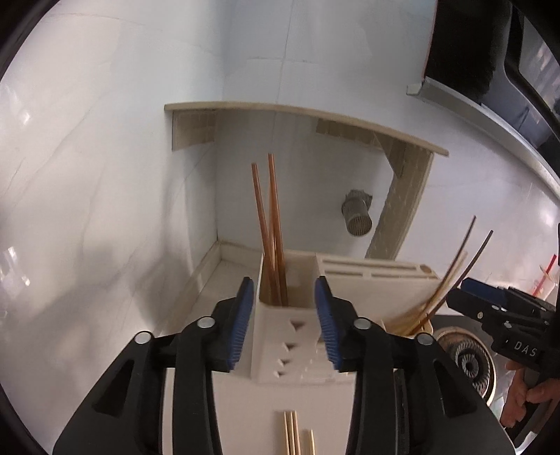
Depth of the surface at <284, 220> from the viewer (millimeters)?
384 millimeters
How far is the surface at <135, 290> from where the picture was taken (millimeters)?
195 millimeters
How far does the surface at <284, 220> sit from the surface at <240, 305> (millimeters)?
303 millimeters
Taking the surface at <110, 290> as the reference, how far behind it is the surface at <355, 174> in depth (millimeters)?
171 millimeters
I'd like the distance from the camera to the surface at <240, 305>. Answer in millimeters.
86 millimeters
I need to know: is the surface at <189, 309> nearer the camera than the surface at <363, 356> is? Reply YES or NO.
NO
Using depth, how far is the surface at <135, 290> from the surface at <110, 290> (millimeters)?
42 millimeters
